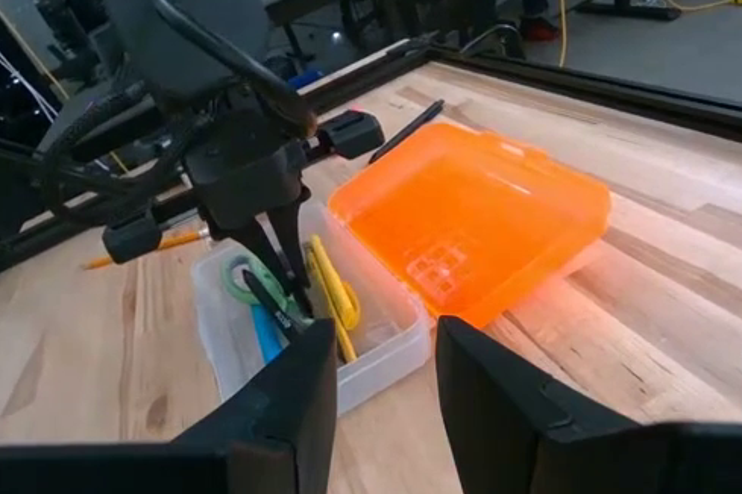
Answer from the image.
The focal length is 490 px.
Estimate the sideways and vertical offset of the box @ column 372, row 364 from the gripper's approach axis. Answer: Right 0.9 centimeters, then down 9.9 centimeters.
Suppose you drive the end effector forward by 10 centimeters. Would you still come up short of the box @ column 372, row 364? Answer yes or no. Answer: Yes.
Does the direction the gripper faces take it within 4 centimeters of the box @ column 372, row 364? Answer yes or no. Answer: No.
